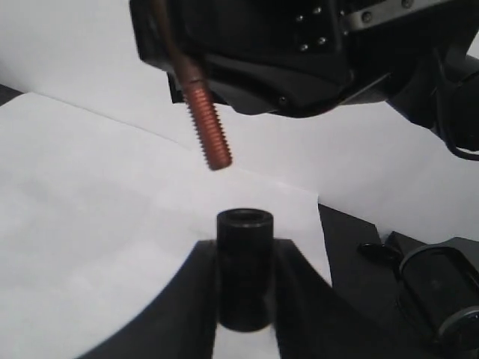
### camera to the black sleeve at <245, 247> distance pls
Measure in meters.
About 0.103 meters

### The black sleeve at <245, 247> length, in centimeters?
About 3.5 centimeters

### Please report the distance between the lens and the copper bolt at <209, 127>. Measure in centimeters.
About 12.9 centimeters

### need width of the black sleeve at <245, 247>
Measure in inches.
About 0.6 inches

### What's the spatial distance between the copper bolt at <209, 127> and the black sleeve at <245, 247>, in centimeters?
About 4.6 centimeters

